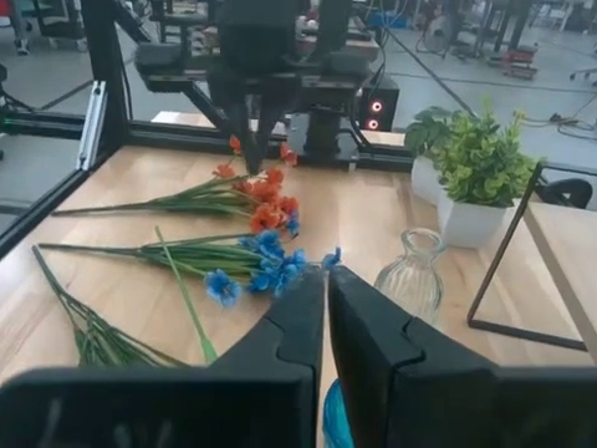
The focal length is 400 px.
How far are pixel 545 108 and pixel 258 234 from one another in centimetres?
423.1

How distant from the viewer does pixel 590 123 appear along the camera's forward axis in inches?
144.29

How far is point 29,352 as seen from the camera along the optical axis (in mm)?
333

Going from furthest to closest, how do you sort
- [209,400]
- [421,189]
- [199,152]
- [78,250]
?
[199,152]
[421,189]
[78,250]
[209,400]

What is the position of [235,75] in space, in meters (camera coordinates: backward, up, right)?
(-0.310, 0.114, -0.049)

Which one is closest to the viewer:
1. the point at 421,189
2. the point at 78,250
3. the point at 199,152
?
the point at 78,250

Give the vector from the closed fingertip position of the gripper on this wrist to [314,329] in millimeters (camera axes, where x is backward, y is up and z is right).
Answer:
(38, 0, -5)

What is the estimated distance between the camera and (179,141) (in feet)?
2.268

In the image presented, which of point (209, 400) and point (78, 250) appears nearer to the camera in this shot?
point (209, 400)

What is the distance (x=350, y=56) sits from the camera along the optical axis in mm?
317

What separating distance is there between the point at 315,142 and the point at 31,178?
83.47 inches

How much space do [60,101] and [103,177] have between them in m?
3.179

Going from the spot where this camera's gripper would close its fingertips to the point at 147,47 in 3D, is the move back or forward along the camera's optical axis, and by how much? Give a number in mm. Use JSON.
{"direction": "forward", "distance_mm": 187}

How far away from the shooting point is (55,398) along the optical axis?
33mm

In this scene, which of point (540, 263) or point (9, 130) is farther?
point (9, 130)

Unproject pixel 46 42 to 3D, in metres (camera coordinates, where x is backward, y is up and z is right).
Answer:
(-4.596, 2.106, -2.934)

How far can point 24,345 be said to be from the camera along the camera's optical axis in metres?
0.339

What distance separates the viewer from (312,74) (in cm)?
32.0

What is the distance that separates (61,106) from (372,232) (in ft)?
11.060

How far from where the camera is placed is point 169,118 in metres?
0.777

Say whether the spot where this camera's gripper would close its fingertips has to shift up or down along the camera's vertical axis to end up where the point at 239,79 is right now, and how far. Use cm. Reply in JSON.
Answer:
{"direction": "up", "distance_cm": 13.0}

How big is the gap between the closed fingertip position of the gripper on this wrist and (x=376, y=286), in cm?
26.2

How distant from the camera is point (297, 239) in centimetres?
50.7

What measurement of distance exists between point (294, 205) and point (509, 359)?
0.278 metres

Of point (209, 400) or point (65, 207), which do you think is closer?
point (209, 400)

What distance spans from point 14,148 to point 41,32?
2993 millimetres

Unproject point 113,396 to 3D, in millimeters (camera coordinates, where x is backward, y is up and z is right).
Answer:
(-33, -14, -15)
